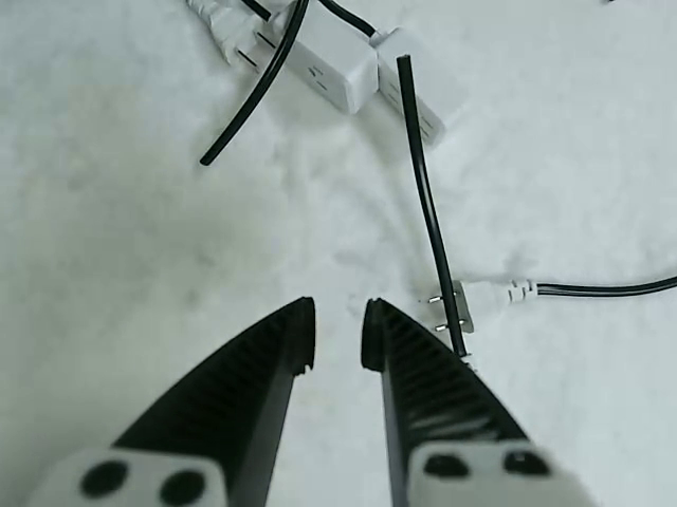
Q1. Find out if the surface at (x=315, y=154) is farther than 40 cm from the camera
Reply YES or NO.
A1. NO

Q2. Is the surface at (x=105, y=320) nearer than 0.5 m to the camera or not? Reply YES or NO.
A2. YES

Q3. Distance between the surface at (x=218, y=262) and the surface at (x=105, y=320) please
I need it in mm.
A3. 54 mm

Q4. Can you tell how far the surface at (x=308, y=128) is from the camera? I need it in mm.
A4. 230 mm

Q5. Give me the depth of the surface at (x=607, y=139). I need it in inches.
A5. 9.3 in

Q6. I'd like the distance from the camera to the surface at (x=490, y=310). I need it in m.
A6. 0.217 m

